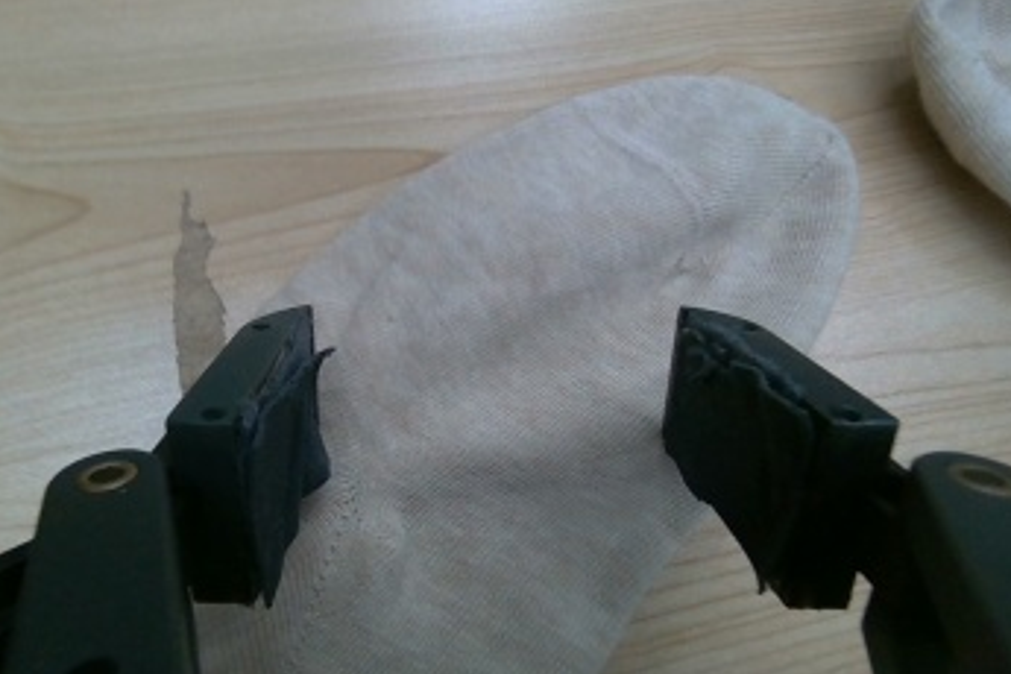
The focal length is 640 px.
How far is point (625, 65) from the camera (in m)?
0.149
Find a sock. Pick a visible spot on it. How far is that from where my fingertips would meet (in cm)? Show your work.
Where the fingertips would meet: pixel (487, 357), depth ≈ 11.2 cm
Sock: pixel (496, 520), depth ≈ 11.3 cm
Ahead = object depth - fingertip depth = 11.3 - 11.2 = 0.1 cm
Right of the fingertips ≈ 0.2 cm
Down from the fingertips ≈ 2.9 cm
Straight-line distance = √(ahead² + right² + down²) = √(0.1² + 0.2² + 2.9²) = 2.9 cm
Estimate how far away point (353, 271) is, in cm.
12.5
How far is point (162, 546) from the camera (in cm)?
5.6
